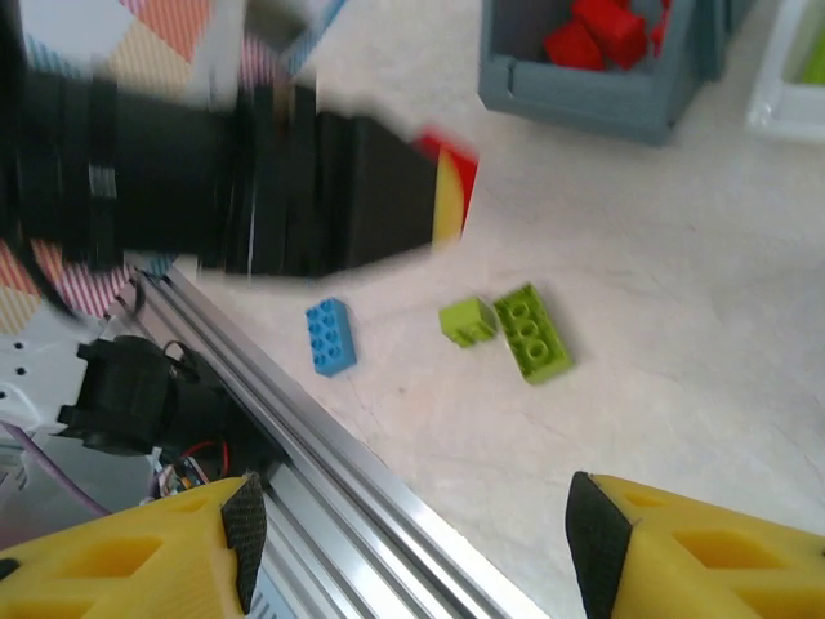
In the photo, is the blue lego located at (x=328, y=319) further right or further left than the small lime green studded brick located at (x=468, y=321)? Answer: Left
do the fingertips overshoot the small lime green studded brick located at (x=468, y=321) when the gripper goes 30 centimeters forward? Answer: Yes
